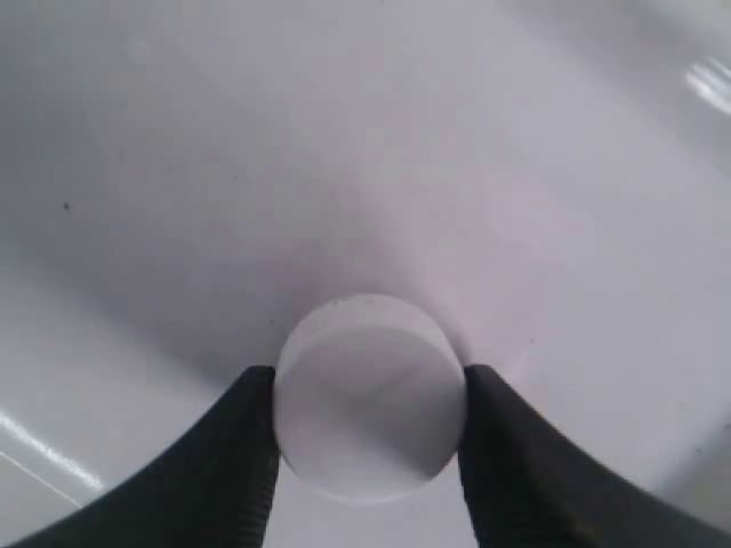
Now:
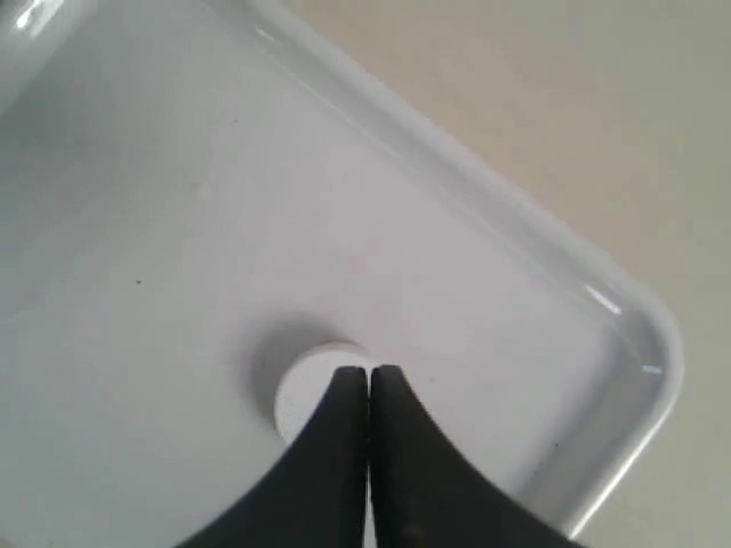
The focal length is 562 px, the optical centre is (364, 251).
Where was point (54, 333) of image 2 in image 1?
out of view
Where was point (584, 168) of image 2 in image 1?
out of view
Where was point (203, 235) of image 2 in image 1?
[150, 140]
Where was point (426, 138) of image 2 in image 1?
out of view
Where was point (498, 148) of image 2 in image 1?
out of view
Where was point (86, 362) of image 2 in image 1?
[25, 332]
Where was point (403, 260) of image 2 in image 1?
[477, 162]
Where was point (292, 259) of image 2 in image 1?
[295, 171]
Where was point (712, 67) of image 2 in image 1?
out of view
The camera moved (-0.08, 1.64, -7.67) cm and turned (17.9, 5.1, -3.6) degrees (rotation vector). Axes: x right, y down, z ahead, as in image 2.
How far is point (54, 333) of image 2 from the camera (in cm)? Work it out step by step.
Match in image 1: out of view, so can't triangulate
Depth by eye ≈ 19.7 cm
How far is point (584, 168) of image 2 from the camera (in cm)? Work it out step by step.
Match in image 1: out of view, so can't triangulate
Depth by eye ≈ 19.5 cm
